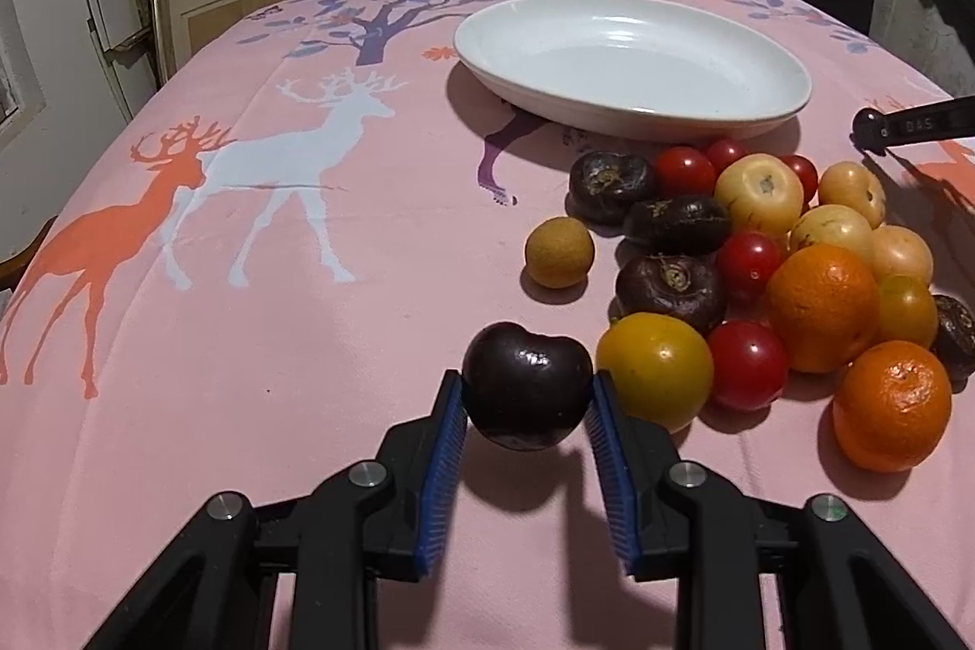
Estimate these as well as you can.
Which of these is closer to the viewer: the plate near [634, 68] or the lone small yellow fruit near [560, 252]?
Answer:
The lone small yellow fruit is in front.
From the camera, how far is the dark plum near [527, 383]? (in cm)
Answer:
It's about 10.6 cm away.
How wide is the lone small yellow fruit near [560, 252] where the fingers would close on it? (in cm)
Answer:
Somewhere near 2.7 cm.
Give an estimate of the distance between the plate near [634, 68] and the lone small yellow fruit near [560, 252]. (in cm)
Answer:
Straight line: 22.2 cm.
